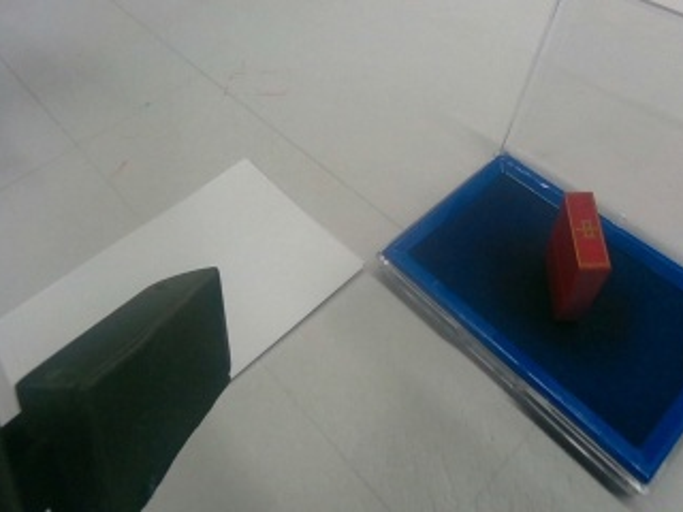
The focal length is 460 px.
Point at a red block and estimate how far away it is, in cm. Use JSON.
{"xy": [577, 254], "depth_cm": 15.1}
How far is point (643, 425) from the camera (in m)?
0.16
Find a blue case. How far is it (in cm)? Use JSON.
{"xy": [496, 265], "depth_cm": 20.0}
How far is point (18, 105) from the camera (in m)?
0.31
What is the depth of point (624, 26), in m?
0.27
